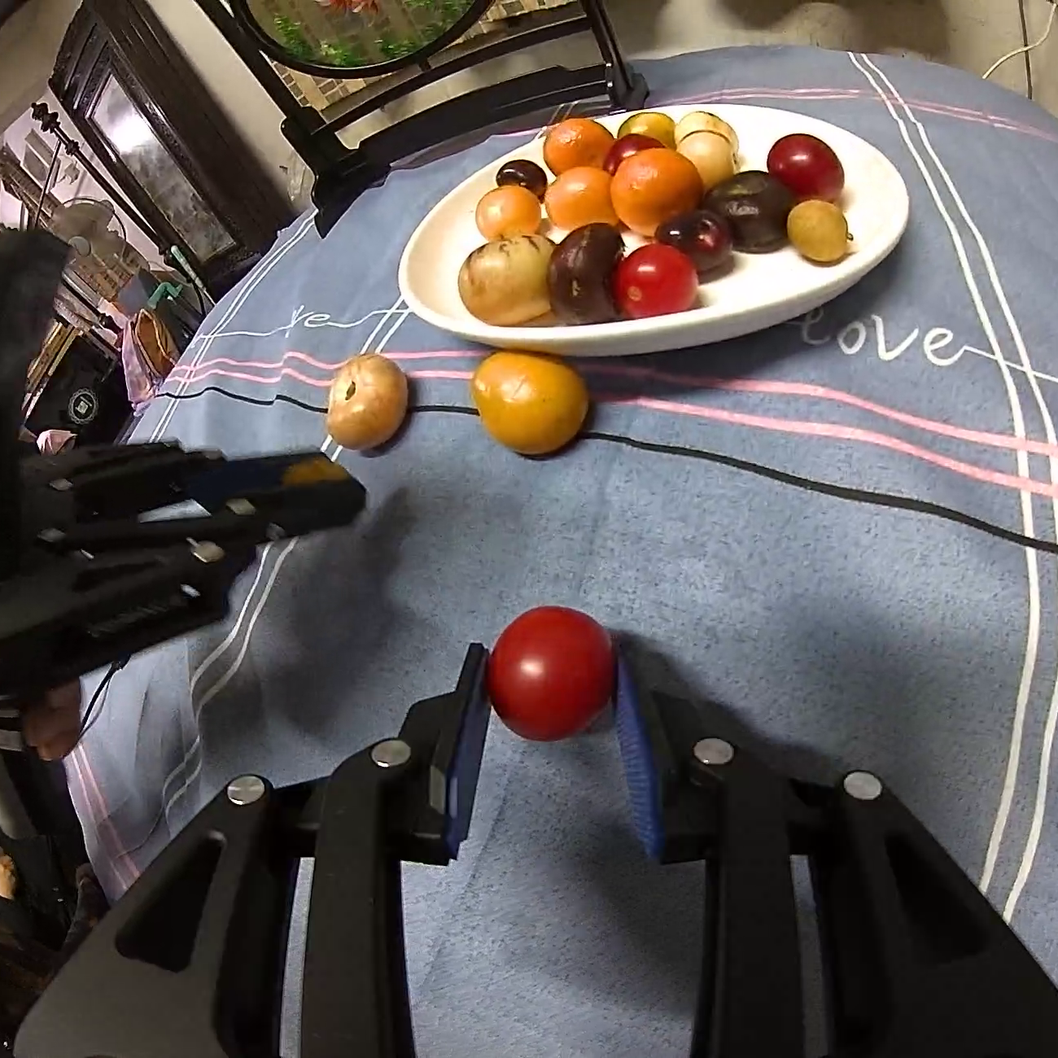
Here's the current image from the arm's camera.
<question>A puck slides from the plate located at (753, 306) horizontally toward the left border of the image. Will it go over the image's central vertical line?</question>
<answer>yes</answer>
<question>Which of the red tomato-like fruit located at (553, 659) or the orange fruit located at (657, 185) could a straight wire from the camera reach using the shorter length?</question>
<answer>the red tomato-like fruit</answer>
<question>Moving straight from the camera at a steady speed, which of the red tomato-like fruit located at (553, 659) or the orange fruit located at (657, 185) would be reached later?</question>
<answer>the orange fruit</answer>
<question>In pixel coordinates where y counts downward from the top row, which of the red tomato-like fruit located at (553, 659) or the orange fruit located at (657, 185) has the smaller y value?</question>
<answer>the orange fruit</answer>
